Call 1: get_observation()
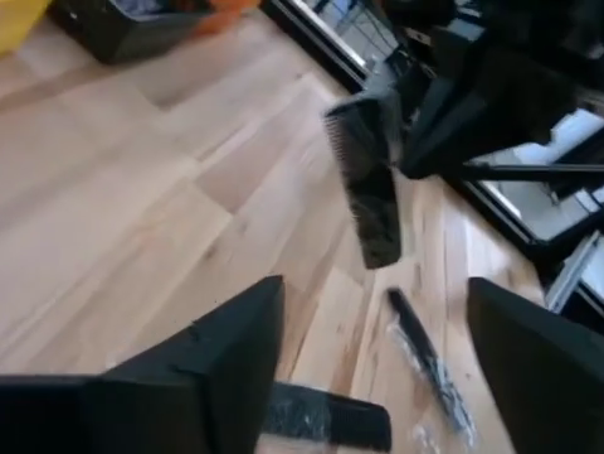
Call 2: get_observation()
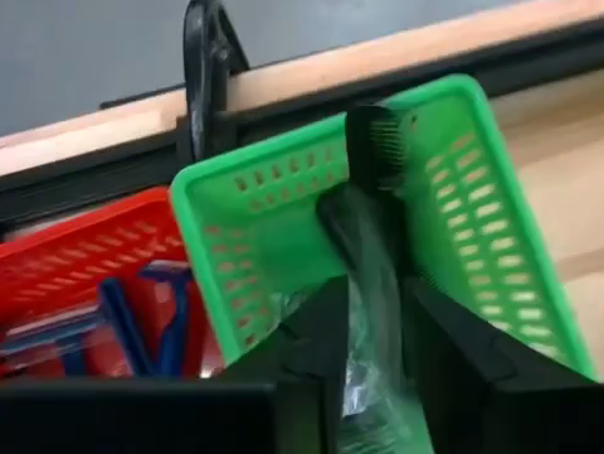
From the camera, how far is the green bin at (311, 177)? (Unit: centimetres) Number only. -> 16.9
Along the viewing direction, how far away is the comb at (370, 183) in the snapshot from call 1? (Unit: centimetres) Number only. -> 21.8
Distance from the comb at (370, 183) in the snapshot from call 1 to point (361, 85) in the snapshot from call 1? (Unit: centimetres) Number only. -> 43.9
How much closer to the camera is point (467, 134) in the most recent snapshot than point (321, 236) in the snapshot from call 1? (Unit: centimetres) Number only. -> 21.1
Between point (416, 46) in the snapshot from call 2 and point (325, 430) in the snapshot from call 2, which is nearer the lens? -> point (325, 430) in the snapshot from call 2
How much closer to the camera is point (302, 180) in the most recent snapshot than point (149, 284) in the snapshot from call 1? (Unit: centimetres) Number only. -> 6.4
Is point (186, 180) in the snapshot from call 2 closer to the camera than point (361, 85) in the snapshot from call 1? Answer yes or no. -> yes
